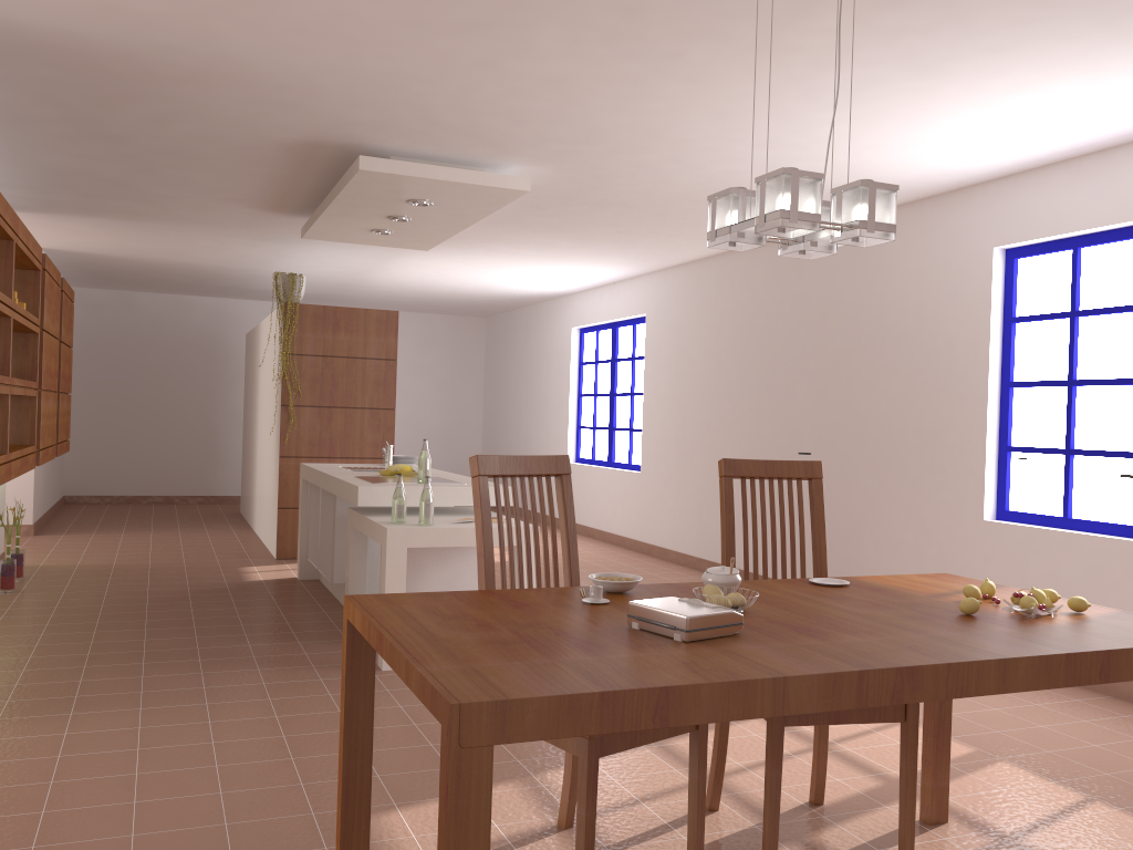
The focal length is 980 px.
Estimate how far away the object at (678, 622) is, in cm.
202.0
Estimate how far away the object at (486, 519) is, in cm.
488.8
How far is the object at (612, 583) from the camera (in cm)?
244.3
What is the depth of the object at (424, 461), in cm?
522.1
